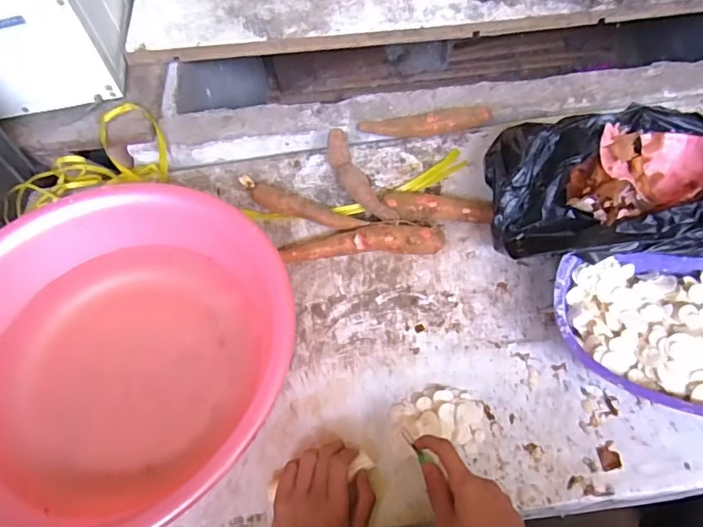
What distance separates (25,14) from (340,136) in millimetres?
462

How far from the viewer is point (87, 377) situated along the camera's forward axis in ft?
2.06

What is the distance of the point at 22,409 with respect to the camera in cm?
59.6

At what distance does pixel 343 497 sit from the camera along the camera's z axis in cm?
49.2

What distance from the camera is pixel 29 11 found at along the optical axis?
74.6 cm

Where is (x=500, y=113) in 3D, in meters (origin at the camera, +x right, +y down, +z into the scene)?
(0.229, -0.226, 0.807)

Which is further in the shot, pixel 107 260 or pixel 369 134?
pixel 369 134

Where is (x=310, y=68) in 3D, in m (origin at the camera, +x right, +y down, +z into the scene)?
(-0.127, -0.604, 1.675)

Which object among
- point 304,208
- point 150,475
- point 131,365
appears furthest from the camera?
point 304,208

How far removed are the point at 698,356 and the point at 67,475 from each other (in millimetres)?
684

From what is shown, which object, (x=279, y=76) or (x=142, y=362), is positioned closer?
(x=142, y=362)

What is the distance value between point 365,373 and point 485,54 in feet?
4.67

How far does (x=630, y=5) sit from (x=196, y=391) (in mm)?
909

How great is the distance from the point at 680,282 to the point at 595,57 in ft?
4.42

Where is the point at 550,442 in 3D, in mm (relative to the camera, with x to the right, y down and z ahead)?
(216, 196, 547)

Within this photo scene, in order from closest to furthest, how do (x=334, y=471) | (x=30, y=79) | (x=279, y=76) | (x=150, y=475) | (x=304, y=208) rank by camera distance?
1. (x=334, y=471)
2. (x=150, y=475)
3. (x=304, y=208)
4. (x=30, y=79)
5. (x=279, y=76)

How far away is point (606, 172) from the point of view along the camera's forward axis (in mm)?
622

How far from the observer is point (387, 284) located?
678 millimetres

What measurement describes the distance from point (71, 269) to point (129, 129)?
0.30 meters

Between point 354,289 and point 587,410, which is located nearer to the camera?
point 587,410

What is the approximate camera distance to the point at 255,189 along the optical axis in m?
0.75

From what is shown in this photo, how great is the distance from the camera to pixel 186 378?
621mm

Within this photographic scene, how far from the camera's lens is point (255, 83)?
59.33 inches
